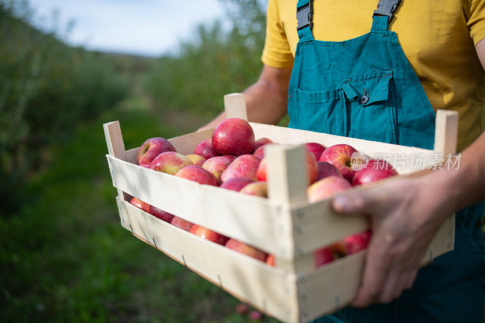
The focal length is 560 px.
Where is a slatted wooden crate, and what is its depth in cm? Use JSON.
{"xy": [261, 220], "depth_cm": 75.8}
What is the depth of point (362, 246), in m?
0.818
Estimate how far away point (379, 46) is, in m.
1.071
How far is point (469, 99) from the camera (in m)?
1.066
